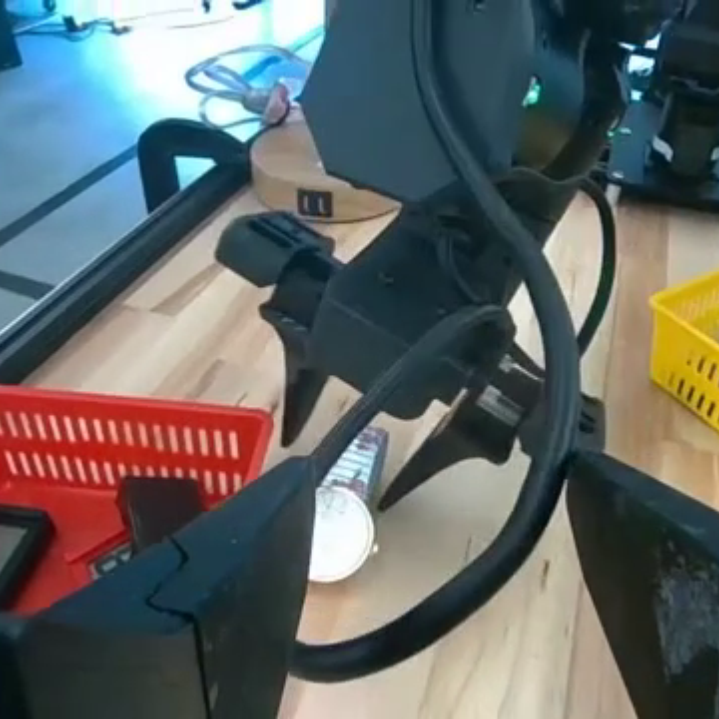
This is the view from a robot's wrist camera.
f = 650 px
**Question:** Which side of centre, right or left, is the only one the part of the red basket near (x=6, y=446) is absent from?
**Answer:** Right

**Question:** If a curtain were drawn across the photo starting from the right edge, would the red basket near (x=6, y=446) be hidden before the centre is?
**Answer:** No

